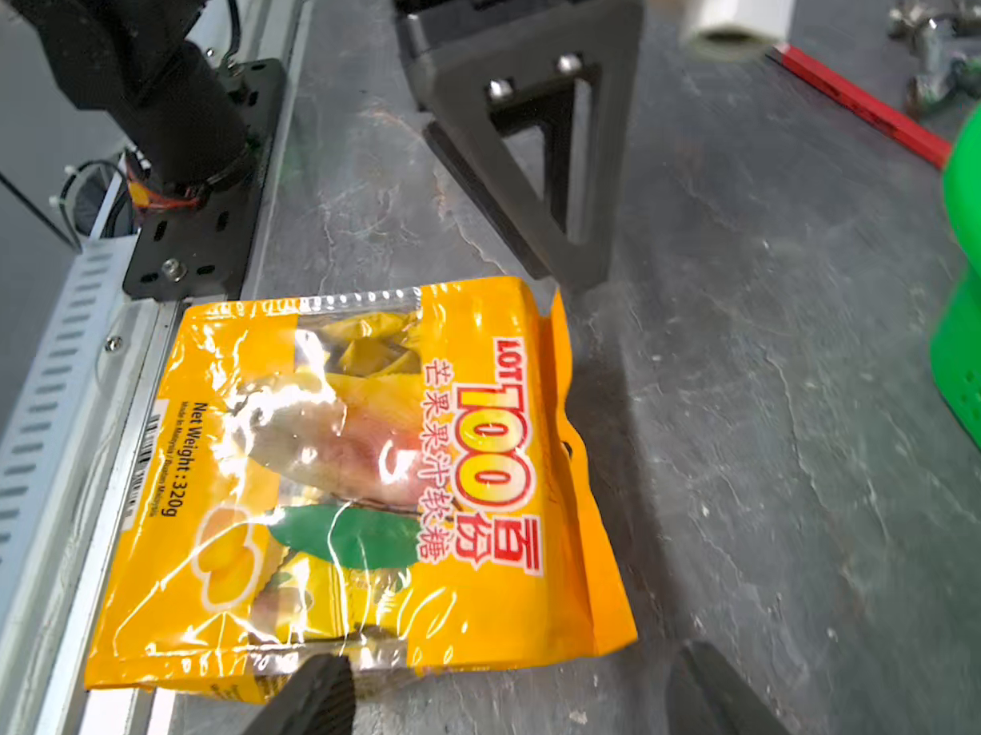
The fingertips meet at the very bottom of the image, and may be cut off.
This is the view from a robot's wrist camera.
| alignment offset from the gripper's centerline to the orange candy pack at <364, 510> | Left: 5.0 cm, down: 2.7 cm. |
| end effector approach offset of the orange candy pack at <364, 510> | 8.2 cm. |
